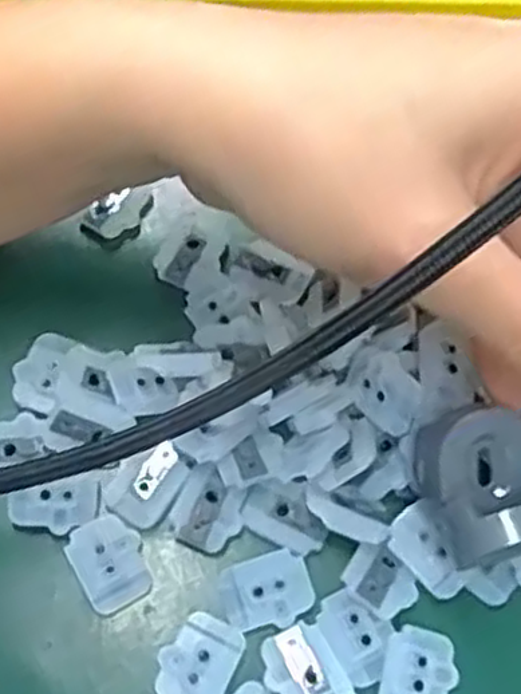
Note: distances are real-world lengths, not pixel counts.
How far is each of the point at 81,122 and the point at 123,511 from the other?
97mm

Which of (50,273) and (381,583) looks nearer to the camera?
(381,583)

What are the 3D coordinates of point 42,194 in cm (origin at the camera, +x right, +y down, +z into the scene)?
(-4.9, -3.4, 20.5)

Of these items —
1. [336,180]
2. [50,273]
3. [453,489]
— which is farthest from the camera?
[50,273]

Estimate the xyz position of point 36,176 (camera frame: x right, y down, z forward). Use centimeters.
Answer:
(-4.9, -3.7, 19.9)

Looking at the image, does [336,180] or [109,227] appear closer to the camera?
[336,180]

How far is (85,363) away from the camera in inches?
9.45

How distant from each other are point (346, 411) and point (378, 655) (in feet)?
0.188

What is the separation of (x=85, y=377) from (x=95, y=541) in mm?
43

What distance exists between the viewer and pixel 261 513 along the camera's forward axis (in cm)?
23.1

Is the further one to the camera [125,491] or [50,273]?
[50,273]

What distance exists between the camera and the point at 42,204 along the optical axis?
209 mm

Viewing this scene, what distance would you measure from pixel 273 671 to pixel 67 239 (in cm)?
12.8

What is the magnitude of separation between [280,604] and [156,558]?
0.032 meters

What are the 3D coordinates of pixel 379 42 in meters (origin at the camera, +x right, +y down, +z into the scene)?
(0.023, -0.060, 0.180)

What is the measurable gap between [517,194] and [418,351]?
0.279 ft

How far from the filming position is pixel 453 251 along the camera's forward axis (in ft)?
0.532

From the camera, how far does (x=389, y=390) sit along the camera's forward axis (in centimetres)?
23.0

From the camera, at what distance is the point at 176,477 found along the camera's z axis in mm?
232

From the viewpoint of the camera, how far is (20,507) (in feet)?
0.747

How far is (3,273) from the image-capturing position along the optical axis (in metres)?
0.258

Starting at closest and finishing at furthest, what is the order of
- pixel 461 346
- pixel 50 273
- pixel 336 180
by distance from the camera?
pixel 336 180, pixel 461 346, pixel 50 273

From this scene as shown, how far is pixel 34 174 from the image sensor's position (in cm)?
19.8
